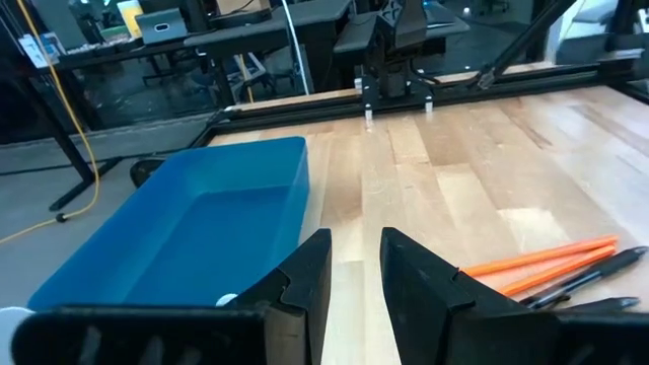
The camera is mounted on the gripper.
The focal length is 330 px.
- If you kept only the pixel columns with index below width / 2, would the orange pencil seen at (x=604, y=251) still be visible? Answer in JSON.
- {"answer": "no"}
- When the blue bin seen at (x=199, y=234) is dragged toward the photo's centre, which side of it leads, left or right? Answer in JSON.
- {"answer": "right"}
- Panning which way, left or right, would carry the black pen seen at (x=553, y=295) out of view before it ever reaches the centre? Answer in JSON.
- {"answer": "left"}
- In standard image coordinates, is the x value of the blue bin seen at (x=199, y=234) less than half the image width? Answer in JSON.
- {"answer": "yes"}
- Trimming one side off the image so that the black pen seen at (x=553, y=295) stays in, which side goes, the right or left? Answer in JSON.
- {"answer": "left"}
